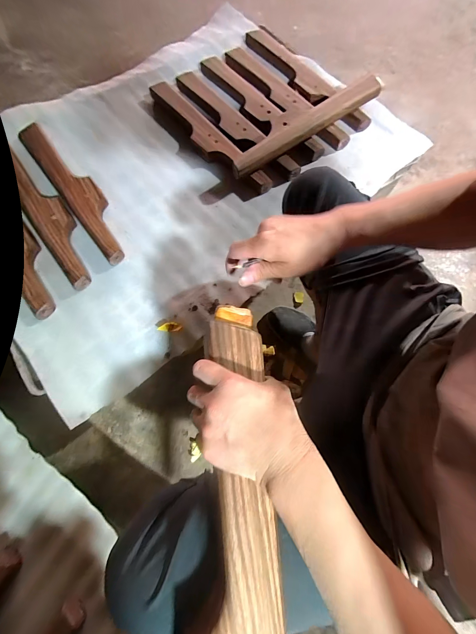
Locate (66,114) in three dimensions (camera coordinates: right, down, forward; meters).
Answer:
(-0.580, -0.684, 0.932)

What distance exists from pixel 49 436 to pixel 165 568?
0.63 m

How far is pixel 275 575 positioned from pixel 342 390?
208 mm

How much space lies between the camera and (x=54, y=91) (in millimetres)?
1325

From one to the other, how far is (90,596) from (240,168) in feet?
3.17

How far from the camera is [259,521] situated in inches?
10.56

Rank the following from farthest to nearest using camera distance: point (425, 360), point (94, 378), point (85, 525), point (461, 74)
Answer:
point (461, 74), point (94, 378), point (85, 525), point (425, 360)

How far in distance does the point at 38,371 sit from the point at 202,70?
44.07 inches

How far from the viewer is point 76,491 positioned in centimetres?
52.9

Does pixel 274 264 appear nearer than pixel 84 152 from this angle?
Yes

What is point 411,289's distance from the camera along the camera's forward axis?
0.41 m

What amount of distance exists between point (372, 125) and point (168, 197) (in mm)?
683

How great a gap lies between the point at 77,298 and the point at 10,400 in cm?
31.5

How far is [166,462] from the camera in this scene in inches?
27.40

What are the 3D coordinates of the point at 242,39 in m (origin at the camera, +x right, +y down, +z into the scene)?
(0.018, -1.120, 1.111)

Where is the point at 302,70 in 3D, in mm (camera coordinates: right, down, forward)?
(217, -831, 927)

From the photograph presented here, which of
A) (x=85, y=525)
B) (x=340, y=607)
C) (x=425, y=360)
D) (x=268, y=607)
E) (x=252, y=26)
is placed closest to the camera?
(x=340, y=607)

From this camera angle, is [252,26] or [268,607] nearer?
[268,607]

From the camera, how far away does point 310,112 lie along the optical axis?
2.632ft

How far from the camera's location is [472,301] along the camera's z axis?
88.6 centimetres

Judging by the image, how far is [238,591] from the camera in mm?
250

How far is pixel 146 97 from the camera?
0.95 m

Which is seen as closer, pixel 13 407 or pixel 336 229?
pixel 336 229
